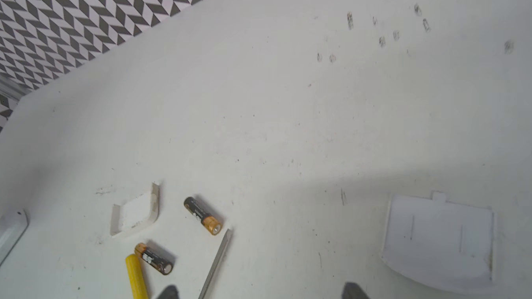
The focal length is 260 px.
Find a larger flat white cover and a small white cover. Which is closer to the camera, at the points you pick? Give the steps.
Larger flat white cover: pixel (438, 241), depth ≈ 13.7 cm
Small white cover: pixel (135, 210), depth ≈ 27.2 cm
Comparison: 13.7 < 27.2
Answer: larger flat white cover
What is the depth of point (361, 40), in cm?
22.8
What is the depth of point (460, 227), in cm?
13.5
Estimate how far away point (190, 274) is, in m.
0.207
